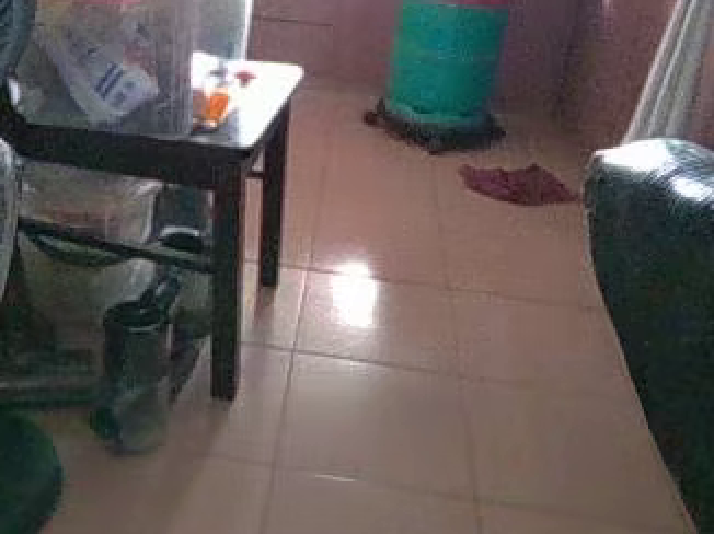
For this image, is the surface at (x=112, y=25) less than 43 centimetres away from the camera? no
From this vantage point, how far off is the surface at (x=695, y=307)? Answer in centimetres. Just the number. 8.6
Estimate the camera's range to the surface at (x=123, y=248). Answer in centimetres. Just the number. 129.7
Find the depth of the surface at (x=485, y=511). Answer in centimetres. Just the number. 125.8
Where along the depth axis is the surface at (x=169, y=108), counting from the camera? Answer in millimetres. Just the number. 1130
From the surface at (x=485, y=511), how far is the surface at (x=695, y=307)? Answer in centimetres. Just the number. 122.1
